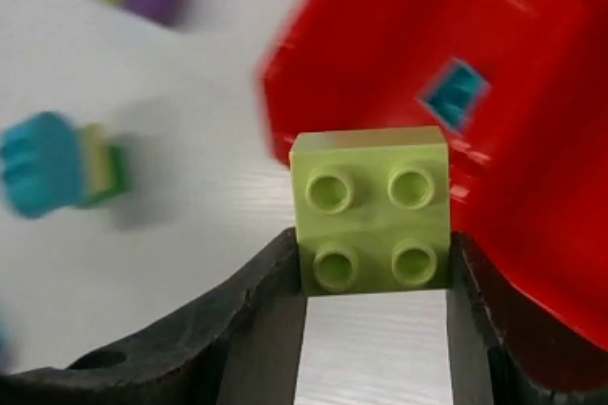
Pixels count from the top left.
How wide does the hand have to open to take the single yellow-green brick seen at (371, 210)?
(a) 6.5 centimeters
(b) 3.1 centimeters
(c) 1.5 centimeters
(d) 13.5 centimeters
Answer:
b
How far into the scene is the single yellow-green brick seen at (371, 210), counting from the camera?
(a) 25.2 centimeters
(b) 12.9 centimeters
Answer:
b
